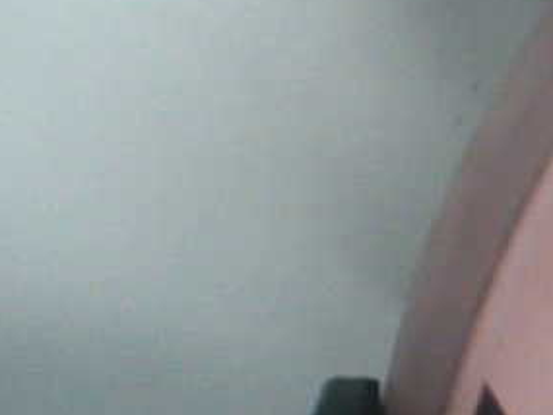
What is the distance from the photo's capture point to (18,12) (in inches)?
8.17

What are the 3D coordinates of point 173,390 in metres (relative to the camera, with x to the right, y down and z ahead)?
(-0.025, 0.046, 0.248)

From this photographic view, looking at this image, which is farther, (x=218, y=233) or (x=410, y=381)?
(x=218, y=233)

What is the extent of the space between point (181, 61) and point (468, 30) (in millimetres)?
78

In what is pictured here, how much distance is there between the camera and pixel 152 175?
229mm

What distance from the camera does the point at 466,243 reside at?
0.301 ft

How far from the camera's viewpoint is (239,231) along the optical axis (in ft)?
0.793

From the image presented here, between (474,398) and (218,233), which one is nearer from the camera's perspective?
(474,398)

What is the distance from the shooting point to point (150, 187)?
0.752 ft

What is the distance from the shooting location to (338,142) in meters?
0.245

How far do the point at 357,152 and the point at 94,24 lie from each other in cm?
7.3

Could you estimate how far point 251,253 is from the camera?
0.245 m

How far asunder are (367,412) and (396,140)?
154 mm

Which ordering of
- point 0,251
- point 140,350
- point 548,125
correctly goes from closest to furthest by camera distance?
point 548,125 → point 0,251 → point 140,350

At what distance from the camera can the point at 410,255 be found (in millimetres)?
265

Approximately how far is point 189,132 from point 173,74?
1.4 cm

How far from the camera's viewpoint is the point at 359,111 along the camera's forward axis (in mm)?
245

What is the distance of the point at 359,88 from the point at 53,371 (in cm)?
9.9

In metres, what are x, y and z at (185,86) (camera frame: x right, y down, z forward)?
(-0.021, -0.028, 0.225)

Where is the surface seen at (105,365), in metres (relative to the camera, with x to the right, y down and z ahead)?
(-0.040, 0.038, 0.238)

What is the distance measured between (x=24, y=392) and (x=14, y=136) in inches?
2.36

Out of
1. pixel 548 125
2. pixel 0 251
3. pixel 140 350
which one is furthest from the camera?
pixel 140 350

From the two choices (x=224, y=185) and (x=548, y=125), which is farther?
(x=224, y=185)
